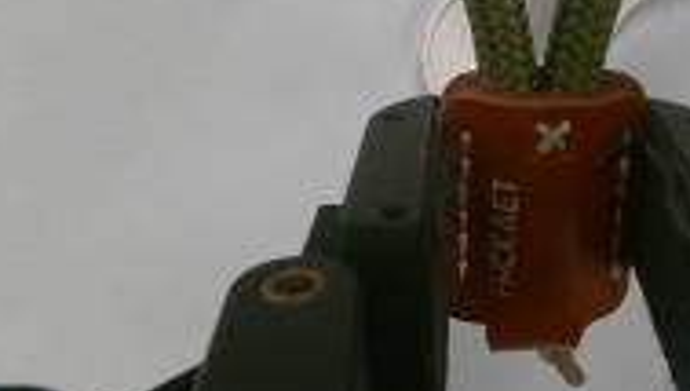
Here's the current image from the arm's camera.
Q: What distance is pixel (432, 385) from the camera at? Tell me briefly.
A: 8.4 centimeters or so.
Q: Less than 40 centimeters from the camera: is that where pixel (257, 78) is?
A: yep
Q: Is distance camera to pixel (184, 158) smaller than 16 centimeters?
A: nope
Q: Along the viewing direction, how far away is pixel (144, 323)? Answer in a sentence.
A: The depth is 27.0 centimeters.
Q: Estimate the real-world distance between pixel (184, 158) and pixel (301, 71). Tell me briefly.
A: 4.7 centimeters
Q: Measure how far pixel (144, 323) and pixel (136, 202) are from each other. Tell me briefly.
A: Somewhere around 3.9 centimeters.
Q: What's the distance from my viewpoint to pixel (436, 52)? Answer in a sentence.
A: That's 26.5 centimeters.
